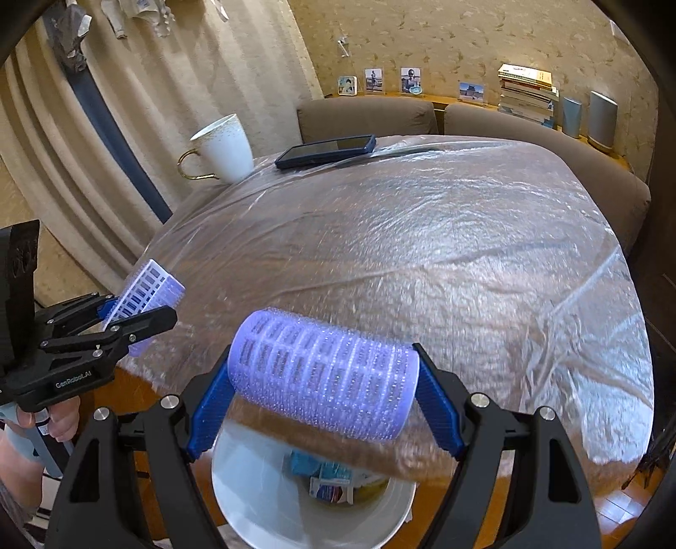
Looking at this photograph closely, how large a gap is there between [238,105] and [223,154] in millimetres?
1190

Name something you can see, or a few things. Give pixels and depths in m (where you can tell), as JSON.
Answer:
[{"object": "whole roller", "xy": [323, 374], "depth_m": 0.093}, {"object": "white bin", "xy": [271, 498]}, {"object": "table", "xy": [423, 254], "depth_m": 0.221}]

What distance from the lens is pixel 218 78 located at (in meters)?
1.017

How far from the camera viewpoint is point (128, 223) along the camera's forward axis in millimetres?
1113

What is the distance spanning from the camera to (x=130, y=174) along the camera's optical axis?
3.296 ft

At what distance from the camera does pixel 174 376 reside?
0.222 meters

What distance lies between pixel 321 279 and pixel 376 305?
2.31 inches

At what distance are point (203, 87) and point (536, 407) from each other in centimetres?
167.1

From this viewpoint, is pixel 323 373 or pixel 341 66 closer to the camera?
pixel 323 373

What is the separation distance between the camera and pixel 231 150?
0.394 metres

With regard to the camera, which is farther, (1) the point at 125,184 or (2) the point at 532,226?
(1) the point at 125,184

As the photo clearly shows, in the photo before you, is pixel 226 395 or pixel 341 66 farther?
pixel 341 66

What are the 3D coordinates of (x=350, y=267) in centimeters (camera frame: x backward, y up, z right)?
(-23.6, 2.1, 2.2)

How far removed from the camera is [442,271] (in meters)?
0.203

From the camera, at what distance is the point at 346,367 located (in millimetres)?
93

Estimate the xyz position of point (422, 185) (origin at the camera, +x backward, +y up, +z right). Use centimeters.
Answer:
(-28.2, 12.5, 11.5)

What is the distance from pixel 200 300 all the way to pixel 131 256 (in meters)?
1.361

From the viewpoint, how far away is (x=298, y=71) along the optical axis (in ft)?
4.150
